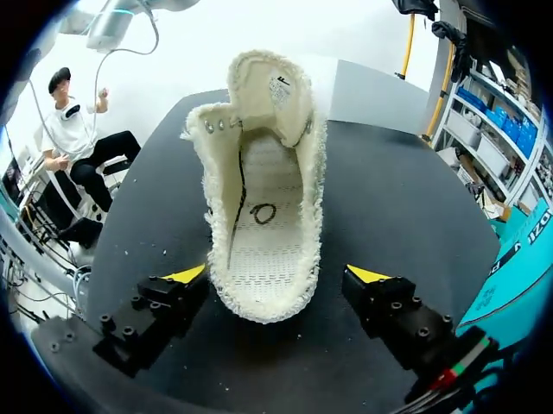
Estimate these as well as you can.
[request] What distance is the black table located at (388,197) from the camera at?
(A) 13.1 centimeters (B) 30.8 centimeters (C) 8.5 centimeters (D) 20.1 centimeters
[reply] D
[request] Say the depth of the frayed cream shoe located at (263,172).
(A) 79.8 centimeters (B) 40.4 centimeters (C) 20.5 centimeters (D) 10.4 centimeters
[reply] C
[request] What's the range from the camera to point (332,162)?
(A) 108.1 centimeters (B) 24.2 centimeters (C) 65.7 centimeters (D) 39.9 centimeters
[reply] B
[request] So how far away from us is point (263,234) in this picture?
(A) 15.1 centimeters (B) 1.8 centimeters (C) 3.6 centimeters (D) 7.4 centimeters
[reply] A
[request] Has point (336,306) got more than 30 centimeters of space between it and the camera?
(A) No (B) Yes
[reply] A
[request] closer to camera: point (383,268) or point (149,96)?
(A) point (383,268) (B) point (149,96)
[reply] A
[request] how far is the frayed cream shoe located at (263,172) from point (321,301) in real life
(A) 14.6 centimeters (B) 31.7 centimeters
[reply] A
[request] Camera distance of point (321,301)?
(A) 3.7 centimeters (B) 12.4 centimeters (C) 5.6 centimeters (D) 8.3 centimeters
[reply] B
